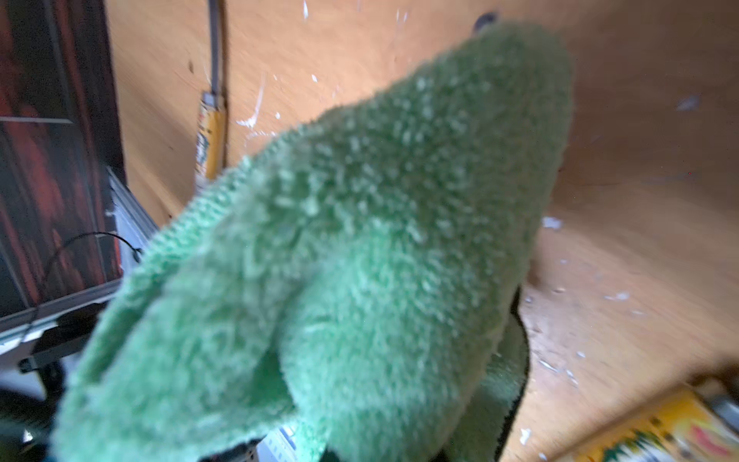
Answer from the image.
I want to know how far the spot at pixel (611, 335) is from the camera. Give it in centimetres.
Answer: 12.0cm.
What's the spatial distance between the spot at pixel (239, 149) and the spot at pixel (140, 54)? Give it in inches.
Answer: 8.6in.
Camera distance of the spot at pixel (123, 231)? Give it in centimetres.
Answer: 53.0cm.
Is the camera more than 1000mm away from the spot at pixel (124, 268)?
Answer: No.
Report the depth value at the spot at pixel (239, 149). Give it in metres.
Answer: 0.251m.
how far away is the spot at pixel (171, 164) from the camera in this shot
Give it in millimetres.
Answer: 345mm.
